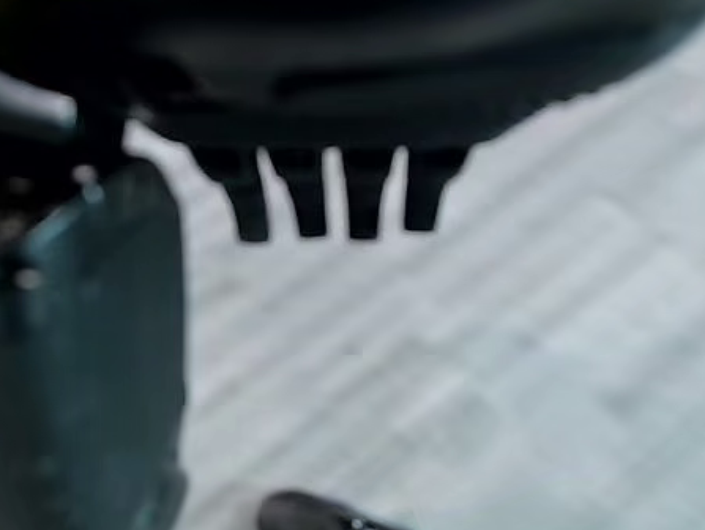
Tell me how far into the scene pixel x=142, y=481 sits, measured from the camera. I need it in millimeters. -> Close to 91 mm.
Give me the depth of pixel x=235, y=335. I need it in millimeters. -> Close to 665 mm.
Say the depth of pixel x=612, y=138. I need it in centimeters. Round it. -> Pixel x=612, y=138 sits about 68 cm away.
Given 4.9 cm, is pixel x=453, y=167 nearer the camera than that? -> no
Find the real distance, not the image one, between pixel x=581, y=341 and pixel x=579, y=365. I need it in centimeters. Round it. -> The distance is about 3 cm.
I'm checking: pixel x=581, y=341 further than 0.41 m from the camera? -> yes
